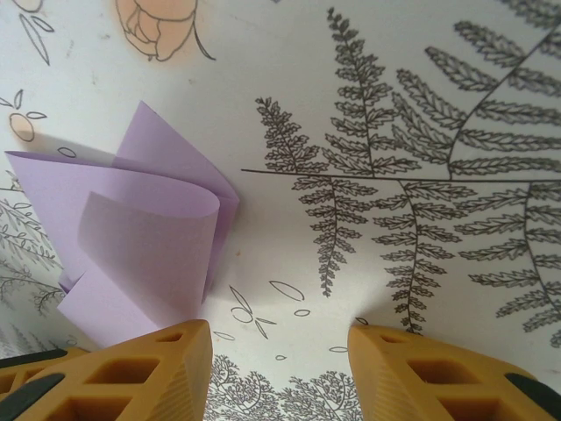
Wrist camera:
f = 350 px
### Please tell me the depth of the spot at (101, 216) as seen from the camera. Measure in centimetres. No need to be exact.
9

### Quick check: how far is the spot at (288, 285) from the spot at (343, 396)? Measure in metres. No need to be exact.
0.05

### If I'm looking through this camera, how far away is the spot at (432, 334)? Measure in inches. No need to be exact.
3

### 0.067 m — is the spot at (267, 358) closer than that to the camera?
No.

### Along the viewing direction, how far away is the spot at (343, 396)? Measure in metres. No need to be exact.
0.11

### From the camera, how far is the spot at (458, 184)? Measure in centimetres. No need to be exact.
6

